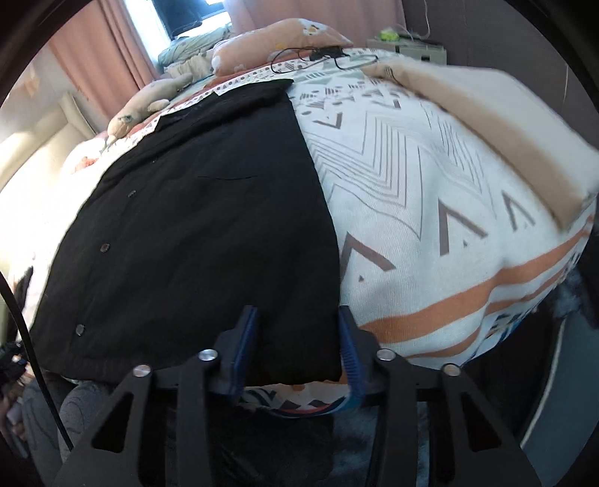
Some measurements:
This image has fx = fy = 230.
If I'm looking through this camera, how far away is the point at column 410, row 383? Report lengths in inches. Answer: 2.4 in
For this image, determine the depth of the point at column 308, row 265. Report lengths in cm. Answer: 13.4 cm
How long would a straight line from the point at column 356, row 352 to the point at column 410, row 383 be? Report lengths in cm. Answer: 2.6 cm
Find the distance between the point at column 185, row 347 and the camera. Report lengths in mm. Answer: 120 mm
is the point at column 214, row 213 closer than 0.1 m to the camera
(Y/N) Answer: N
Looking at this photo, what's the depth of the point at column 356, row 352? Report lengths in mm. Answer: 83 mm
